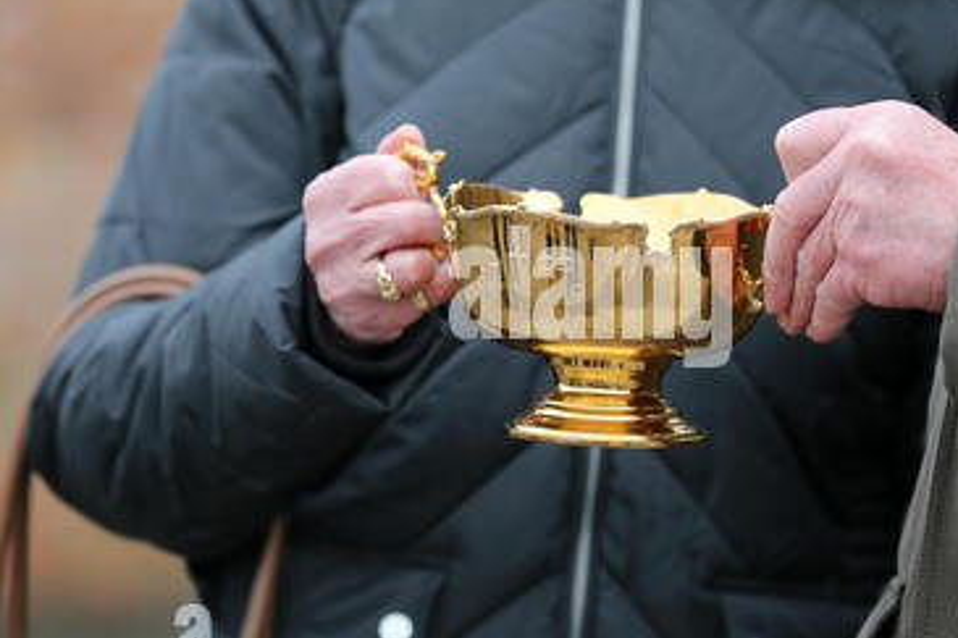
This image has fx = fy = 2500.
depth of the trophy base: 115 centimeters.
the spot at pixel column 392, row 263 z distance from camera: 115 centimeters.
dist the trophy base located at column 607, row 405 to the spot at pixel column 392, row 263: 12 centimeters.
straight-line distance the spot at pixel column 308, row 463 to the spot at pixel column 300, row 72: 21 centimeters.
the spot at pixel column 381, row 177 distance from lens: 115 centimeters.
